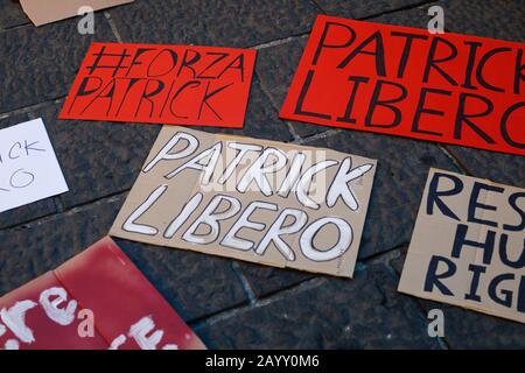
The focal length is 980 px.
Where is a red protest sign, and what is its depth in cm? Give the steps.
Location: (162, 85)
Edge pixels: (71, 88), (249, 83)
Size in pixels = √((249 − 71)² + (88 − 83)²) = 178 px
Real size ≈ 49.2 cm
Distance = focal length × real size ÷ size in pixels = 980 × 49.2 ÷ 178 = 270.9 cm
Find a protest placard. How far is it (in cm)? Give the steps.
Location: (250, 201)
Edge pixels: (133, 189), (364, 212)
Size in pixels = √((364 − 133)² + (212 − 189)²) = 232 px
Real size ≈ 57.7 cm
Distance = focal length × real size ÷ size in pixels = 980 × 57.7 ÷ 232 = 243.7 cm
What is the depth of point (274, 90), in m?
2.70
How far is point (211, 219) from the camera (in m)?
2.40
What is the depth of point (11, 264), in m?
2.40
